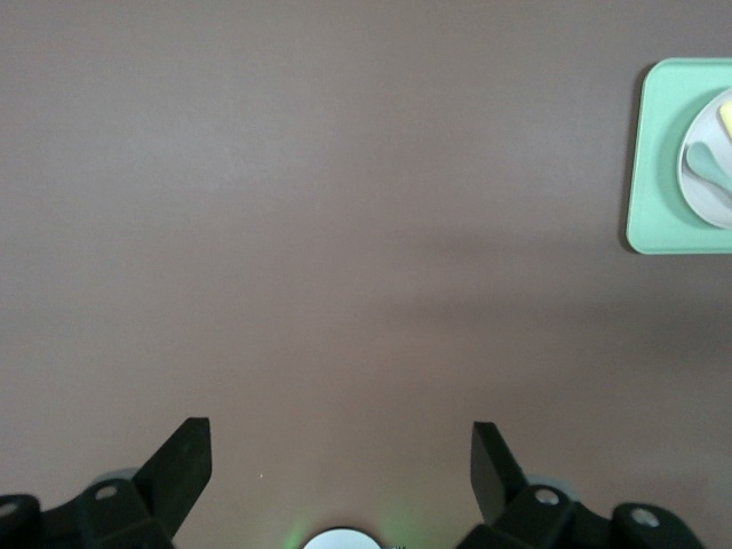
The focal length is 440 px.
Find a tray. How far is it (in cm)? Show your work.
Position in the image: (679, 86)
Edges: (679, 58), (679, 253)
Size in pixels = 253 - 58 = 195 px
Real size ≈ 27.1 cm
Distance = focal length · real size / size in pixels = 440 · 27.1 / 195 = 61.1 cm
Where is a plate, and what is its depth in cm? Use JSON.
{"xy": [710, 200], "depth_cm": 63.6}
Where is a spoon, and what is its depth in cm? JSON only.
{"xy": [702, 162], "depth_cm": 62.3}
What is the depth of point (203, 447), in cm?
14.6
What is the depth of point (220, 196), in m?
0.613
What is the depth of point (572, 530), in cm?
9.8
